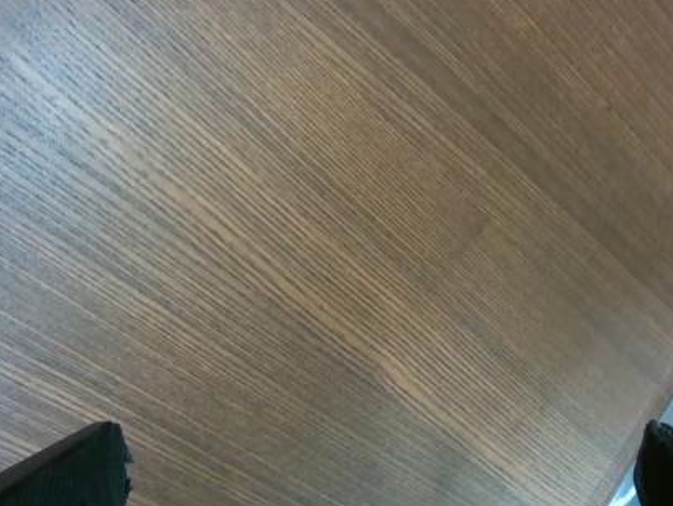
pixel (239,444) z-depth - 236 millimeters
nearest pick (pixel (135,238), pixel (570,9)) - Pixel (135,238)
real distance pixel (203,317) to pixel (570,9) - 249 millimeters
